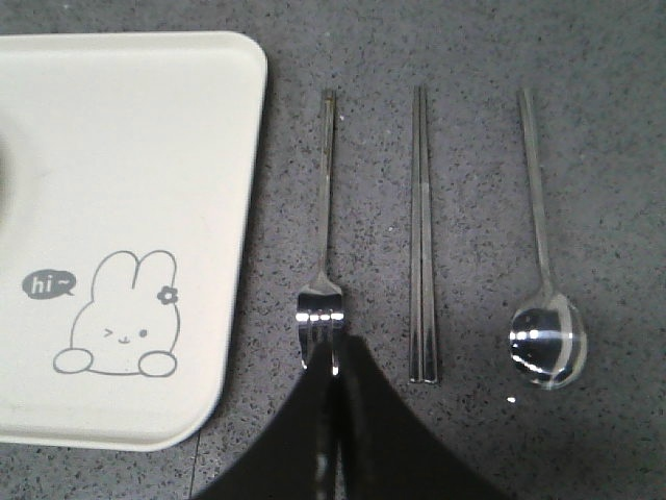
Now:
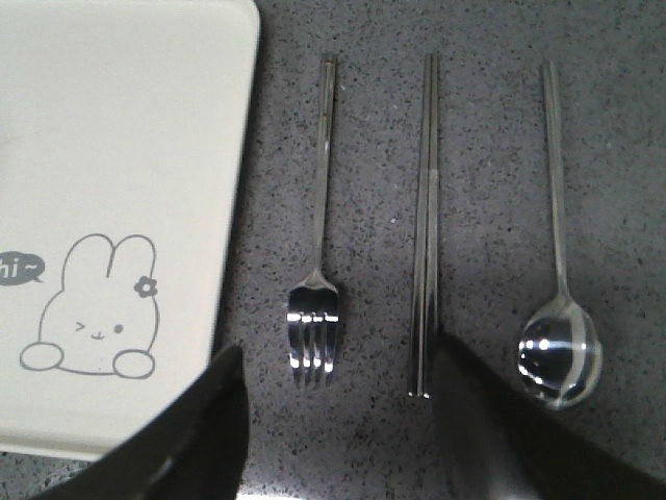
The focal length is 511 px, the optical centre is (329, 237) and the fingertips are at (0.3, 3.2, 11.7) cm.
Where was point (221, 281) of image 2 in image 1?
[235, 288]
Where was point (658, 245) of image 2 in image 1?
[633, 240]
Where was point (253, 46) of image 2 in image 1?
[261, 87]
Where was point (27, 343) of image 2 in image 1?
[60, 349]
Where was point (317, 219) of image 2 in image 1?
[322, 230]
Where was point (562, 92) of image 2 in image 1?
[537, 113]
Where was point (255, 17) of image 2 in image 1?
[263, 62]
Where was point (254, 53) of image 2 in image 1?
[262, 91]
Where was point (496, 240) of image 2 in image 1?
[485, 242]
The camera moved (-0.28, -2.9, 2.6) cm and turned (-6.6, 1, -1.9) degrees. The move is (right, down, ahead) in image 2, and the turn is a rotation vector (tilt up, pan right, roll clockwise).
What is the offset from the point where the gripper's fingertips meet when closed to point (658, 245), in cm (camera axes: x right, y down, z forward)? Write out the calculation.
Match in image 1: (633, 240)
Lens distortion: small
With the camera's turn undone = (633, 240) rotated by (6.6, -1, 1.9) degrees = (623, 191)
Shift in y = 191 - 245 = -54 px
Pixels from centre = 191 - 237 = -46 px
Depth = (focal length * move down - pixels from centre * move ahead) / shift = (511 * (-2.9) - (-46) * 2.6) / (-54) = (-1481.9 - (-119.6)) / (-54) = -1362.3 / (-54) = 25.2 cm
Right of the camera ≈ 16.0 cm
Down from the camera ≈ 0.4 cm
Offset = (right, down, depth) - fingertips = (16.0, 0.4, 25.2) - (0.3, 3.2, 11.7) = (15.7, -2.8, 13.5) cm
Between the fingers? no
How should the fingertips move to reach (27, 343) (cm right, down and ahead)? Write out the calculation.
Match in image 1: (60, 349)
Lens distortion: small
With the camera's turn undone = (60, 349) rotated by (6.6, -1, 1.9) degrees = (51, 280)
Shift in y = 280 - 343 = -63 px
Pixels from centre = 280 - 237 = 43 px
Depth = (focal length * move down - pixels from centre * move ahead) / shift = (511 * (-2.9) - 43 * 2.6) / (-63) = (-1481.9 - 111.8) / (-63) = -1593.7 / (-63) = 25.3 cm
Right of the camera ≈ -14.8 cm
Down from the camera ≈ 5.1 cm
Offset = (right, down, depth) - fingertips = (-14.8, 5.1, 25.3) - (0.3, 3.2, 11.7) = (-15.1, 1.9, 13.6) cm
Between the fingers? no
